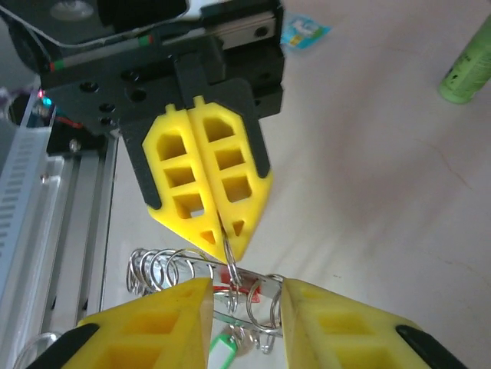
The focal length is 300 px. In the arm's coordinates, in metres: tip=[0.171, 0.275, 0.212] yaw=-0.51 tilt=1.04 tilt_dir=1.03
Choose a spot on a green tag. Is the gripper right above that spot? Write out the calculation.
Green tag: at (222, 350)
Where the gripper would land: (236, 348)
Error right in the image ≈ -0.012 m
Error up in the image ≈ -0.001 m
Image right, in the arm's axes = (cos(yaw), sin(yaw)) = (cos(-0.51), sin(-0.51)) = (0.873, -0.488)
Image up, in the arm's axes = (-sin(yaw), cos(yaw)) = (0.488, 0.873)
Move = error right · image right + error up · image up = -0.012 · (0.873, -0.488) + (-0.001) · (0.488, 0.873) = (-0.011, 0.005) m
Goal = tip + move = (0.171, 0.275) + (-0.011, 0.005) = (0.160, 0.280) m
Length of the move = √((-0.011)² + 0.005²) = 0.012 m
Lined up (within 0.02 m)? 0.012 < 0.02, so yes
